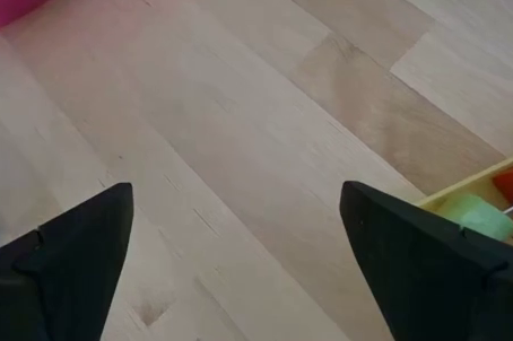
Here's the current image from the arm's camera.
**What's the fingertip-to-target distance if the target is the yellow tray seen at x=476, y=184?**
0.176 metres

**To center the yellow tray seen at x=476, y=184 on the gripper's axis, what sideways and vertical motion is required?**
right: 0.144 metres, down: 0.043 metres

